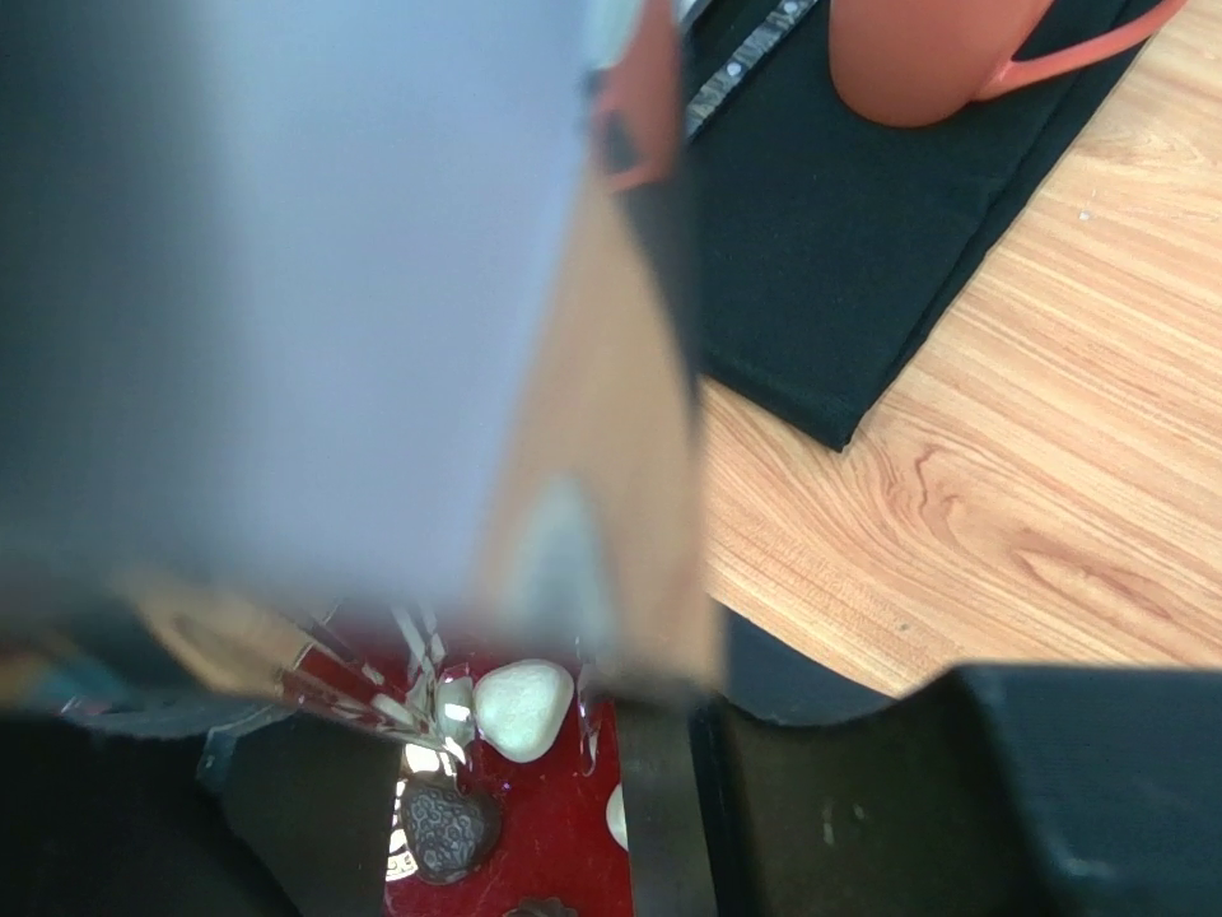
Width-wise, the white chocolate at (523, 707) comes in at 3.0 cm.
The scene depth at the dark heart-shaped chocolate at (447, 825) is 24.3 cm.
